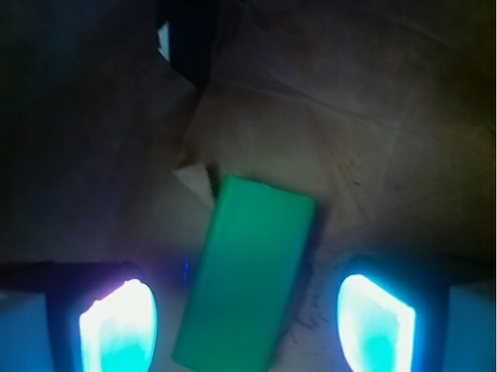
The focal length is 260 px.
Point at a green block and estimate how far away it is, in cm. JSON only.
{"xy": [256, 240], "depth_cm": 7.7}
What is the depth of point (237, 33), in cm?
9.5
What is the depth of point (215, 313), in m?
0.076
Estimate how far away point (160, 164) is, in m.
0.103
